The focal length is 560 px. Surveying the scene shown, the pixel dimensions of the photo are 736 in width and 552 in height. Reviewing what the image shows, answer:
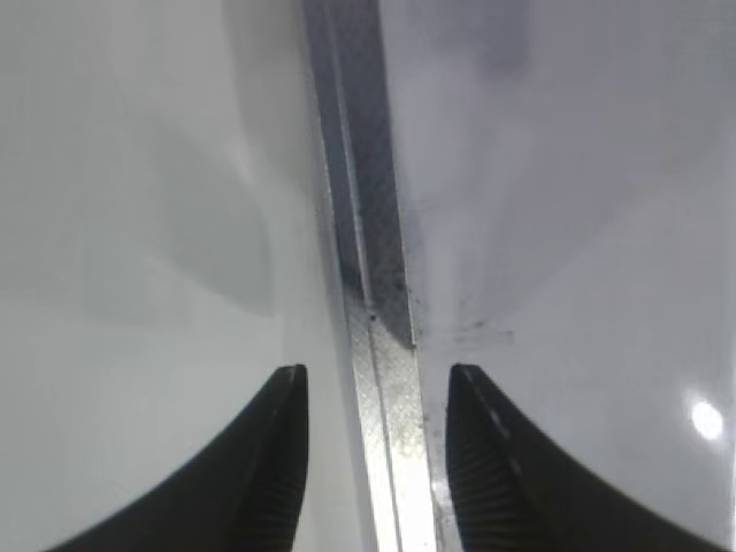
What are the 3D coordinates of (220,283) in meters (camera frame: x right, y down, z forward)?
(-0.035, 0.006, 0.134)

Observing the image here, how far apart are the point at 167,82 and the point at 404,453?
0.107m

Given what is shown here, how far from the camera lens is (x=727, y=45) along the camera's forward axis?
5.17 inches

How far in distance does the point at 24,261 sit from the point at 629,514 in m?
0.125

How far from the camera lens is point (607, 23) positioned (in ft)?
0.418

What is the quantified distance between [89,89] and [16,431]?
8.1 centimetres

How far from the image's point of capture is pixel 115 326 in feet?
0.435

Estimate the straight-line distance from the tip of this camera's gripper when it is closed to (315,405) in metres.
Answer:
0.030

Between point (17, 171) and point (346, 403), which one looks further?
point (346, 403)

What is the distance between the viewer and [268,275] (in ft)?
0.444

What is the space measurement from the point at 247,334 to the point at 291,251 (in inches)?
0.92

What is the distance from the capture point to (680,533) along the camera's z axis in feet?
0.211

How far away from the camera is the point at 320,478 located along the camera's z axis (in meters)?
0.151

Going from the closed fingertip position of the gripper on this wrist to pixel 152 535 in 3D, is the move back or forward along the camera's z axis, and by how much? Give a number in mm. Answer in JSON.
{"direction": "back", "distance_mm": 57}

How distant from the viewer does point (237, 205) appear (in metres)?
0.130

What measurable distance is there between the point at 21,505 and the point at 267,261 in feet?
0.278

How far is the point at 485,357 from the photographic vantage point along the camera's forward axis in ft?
0.479

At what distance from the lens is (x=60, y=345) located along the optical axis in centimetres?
13.2

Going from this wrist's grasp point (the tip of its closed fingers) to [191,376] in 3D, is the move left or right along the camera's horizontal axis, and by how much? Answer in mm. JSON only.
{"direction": "left", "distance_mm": 45}

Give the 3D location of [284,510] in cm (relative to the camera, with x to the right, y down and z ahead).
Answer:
(-1.4, 4.2, 9.4)

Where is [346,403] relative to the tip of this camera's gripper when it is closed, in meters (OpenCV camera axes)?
(-0.008, 0.006, 0.026)

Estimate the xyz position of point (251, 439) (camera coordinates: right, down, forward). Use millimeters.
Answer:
(-18, 28, 87)

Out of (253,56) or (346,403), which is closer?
(253,56)

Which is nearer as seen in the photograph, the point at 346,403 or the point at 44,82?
the point at 44,82

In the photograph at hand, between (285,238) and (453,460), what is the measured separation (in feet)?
0.201
